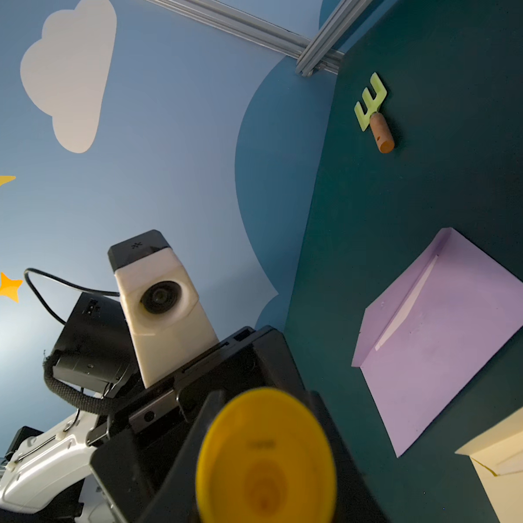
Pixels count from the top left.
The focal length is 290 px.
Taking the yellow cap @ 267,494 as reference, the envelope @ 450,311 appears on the right side in the photo.
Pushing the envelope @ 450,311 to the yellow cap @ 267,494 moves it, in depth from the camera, closer
